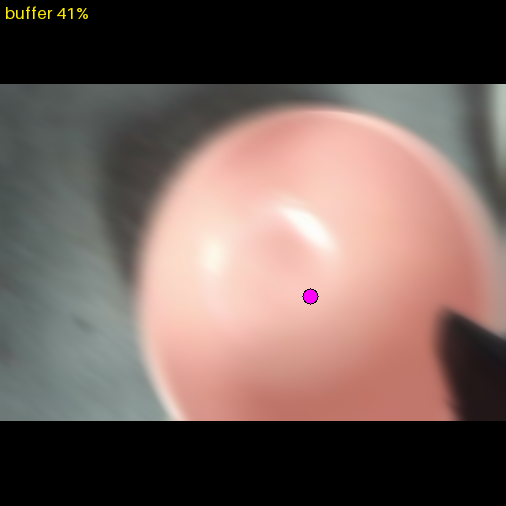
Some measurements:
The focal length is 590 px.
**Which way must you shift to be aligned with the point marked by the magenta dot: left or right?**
Right

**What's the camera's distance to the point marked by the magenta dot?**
23.9cm

